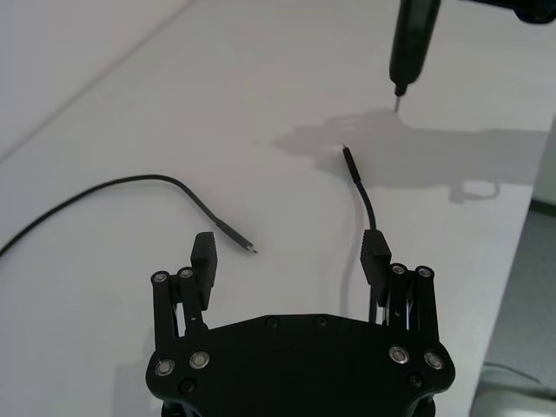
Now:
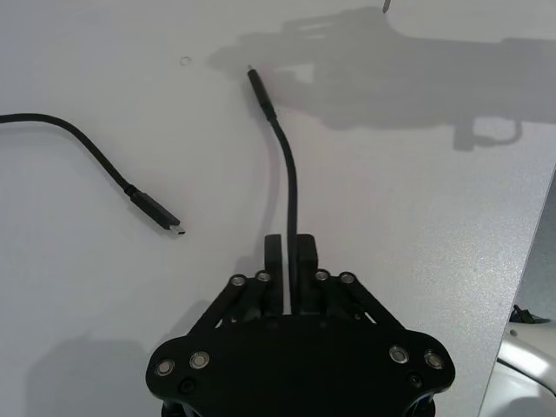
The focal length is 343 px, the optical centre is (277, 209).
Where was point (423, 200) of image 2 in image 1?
[427, 236]
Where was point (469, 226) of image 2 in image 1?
[462, 254]
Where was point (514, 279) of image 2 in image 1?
[498, 291]
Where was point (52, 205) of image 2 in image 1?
[168, 233]
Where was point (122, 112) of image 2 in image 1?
[214, 175]
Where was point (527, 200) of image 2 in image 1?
[506, 237]
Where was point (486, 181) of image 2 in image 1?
[474, 223]
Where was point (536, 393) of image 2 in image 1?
out of view
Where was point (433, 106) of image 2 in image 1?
[433, 173]
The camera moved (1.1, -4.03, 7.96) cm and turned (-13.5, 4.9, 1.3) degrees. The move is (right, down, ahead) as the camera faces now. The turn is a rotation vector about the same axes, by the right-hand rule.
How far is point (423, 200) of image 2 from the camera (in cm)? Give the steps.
Match in image 1: (427, 236)
Lens distortion: small
Corrected for the turn = (427, 236) rotated by (13.5, -4.9, -1.3) degrees = (394, 152)
Parallax in y = 152 - 200 = -48 px
Pixels from centre = 152 - 209 = -57 px
Depth = (focal length × move down - pixels from centre × move ahead) / parallax = (343 × (-4.03) - (-57) × 7.96) / (-48) = (-1382.29 - (-453.72)) / (-48) = -928.57 / (-48) = 19.3 cm
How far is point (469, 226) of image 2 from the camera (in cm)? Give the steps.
Match in image 1: (462, 254)
Lens distortion: small
Corrected for the turn = (462, 254) rotated by (13.5, -4.9, -1.3) degrees = (425, 169)
Parallax in y = 169 - 226 = -57 px
Pixels from centre = 169 - 209 = -40 px
Depth = (focal length × move down - pixels from centre × move ahead) / parallax = (343 × (-4.03) - (-40) × 7.96) / (-57) = (-1382.29 - (-318.4)) / (-57) = -1063.89 / (-57) = 18.7 cm
